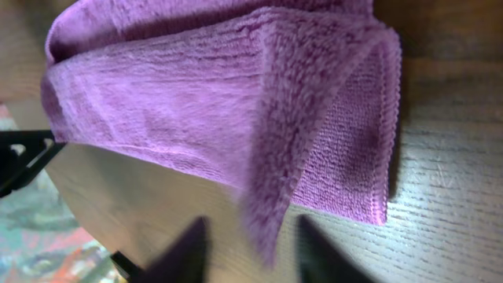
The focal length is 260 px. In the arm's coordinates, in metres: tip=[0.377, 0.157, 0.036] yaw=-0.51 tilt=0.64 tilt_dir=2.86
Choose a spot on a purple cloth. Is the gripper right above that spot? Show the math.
Purple cloth: at (236, 90)
Spot straight below the gripper: (272, 206)
Error right in the image ≈ -0.031 m
Error up in the image ≈ 0.039 m
Image right, in the arm's axes = (cos(yaw), sin(yaw)) = (cos(-0.51), sin(-0.51)) = (0.873, -0.488)
Image up, in the arm's axes = (-sin(yaw), cos(yaw)) = (0.488, 0.873)
Move = error right × image right + error up × image up = -0.031 × (0.873, -0.488) + 0.039 × (0.488, 0.873) = (-0.008, 0.049) m
New position = tip + move = (0.377, 0.157) + (-0.008, 0.049) = (0.369, 0.206) m
Distance to move = √((-0.008)² + 0.049²) = 0.050 m
Lined up (within 0.02 m)? 0.050 ≥ 0.02, so no
